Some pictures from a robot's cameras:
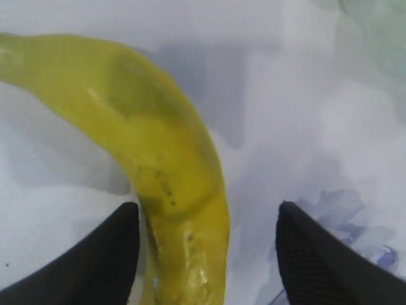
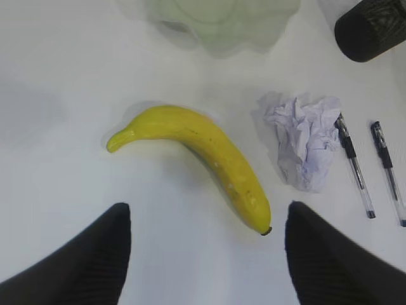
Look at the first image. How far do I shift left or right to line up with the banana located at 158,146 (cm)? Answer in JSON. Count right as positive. {"right_cm": -1.7}
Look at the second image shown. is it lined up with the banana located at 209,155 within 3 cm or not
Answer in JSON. {"result": false}
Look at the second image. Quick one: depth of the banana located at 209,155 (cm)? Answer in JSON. {"result_cm": 32.3}
